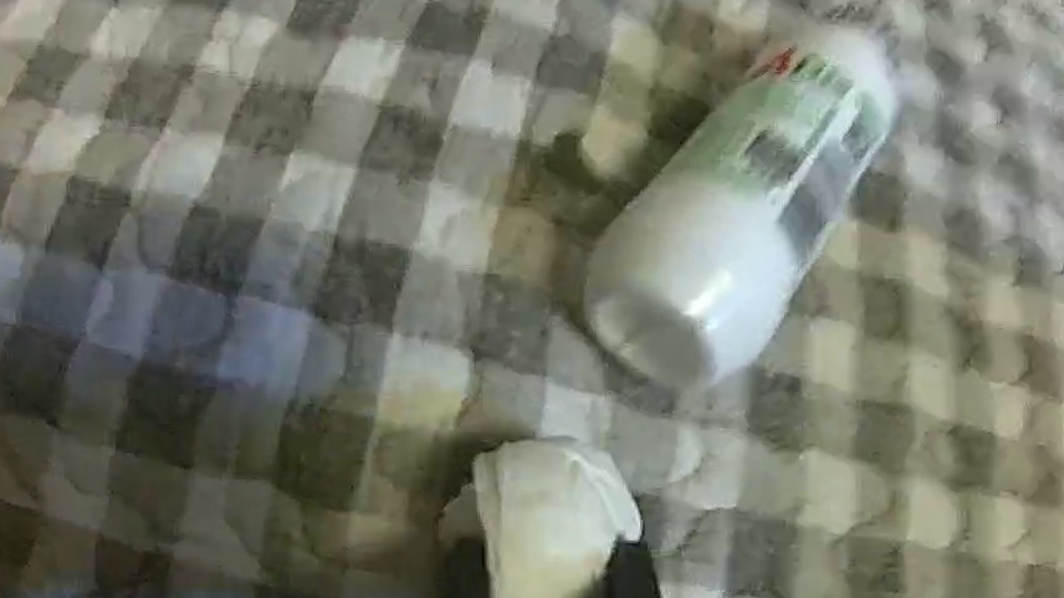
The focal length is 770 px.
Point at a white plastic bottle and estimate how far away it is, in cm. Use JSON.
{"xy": [694, 276], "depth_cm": 12.7}
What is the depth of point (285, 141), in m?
0.15
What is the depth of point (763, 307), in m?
0.13
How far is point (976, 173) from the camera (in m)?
0.20
